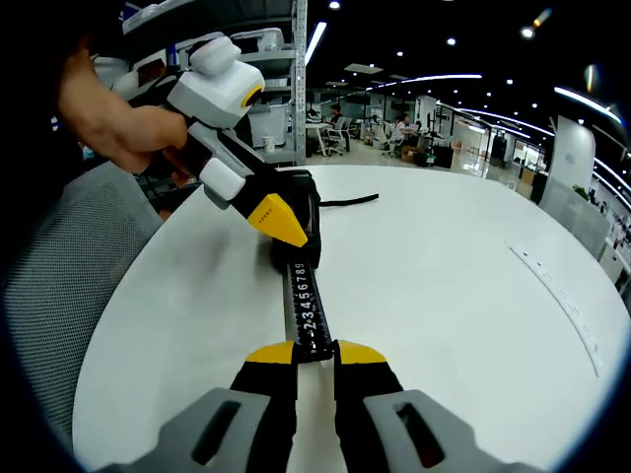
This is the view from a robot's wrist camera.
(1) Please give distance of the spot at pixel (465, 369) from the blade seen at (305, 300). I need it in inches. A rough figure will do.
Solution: 5 inches
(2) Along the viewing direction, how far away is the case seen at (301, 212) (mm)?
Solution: 179 millimetres
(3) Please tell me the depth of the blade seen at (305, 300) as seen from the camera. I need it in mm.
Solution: 150 millimetres
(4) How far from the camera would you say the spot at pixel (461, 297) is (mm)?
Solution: 167 millimetres
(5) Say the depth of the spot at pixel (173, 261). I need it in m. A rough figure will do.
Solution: 0.21 metres
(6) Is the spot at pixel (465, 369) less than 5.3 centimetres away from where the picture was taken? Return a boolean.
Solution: False
